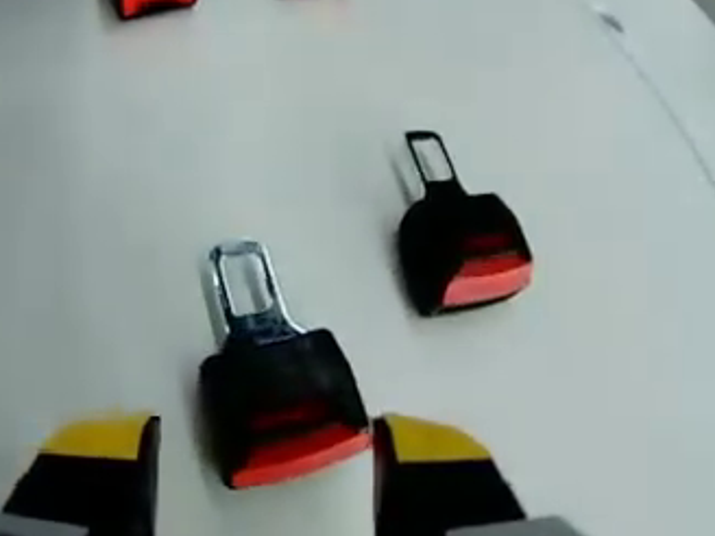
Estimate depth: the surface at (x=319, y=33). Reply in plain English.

Depth: 248 mm.

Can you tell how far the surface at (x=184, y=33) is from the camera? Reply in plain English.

Maybe 222 mm.

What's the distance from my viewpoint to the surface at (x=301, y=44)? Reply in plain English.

240 mm or so.

